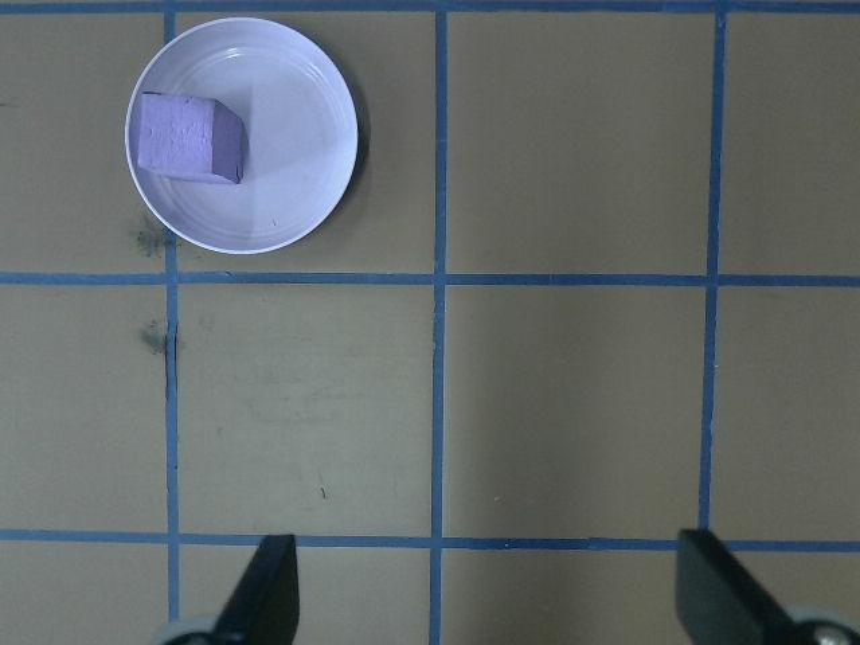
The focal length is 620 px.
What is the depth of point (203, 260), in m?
0.555
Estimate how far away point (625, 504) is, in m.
0.556
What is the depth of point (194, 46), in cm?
53.0
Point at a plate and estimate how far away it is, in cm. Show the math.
Location: (258, 66)
Edge pixels: (125, 135), (356, 135)
Apparent size = 356 - 125 = 231 px
Actual size ≈ 19.7 cm
Distance = focal length · actual size / apparent size = 620 · 19.7 / 231 = 52.9 cm
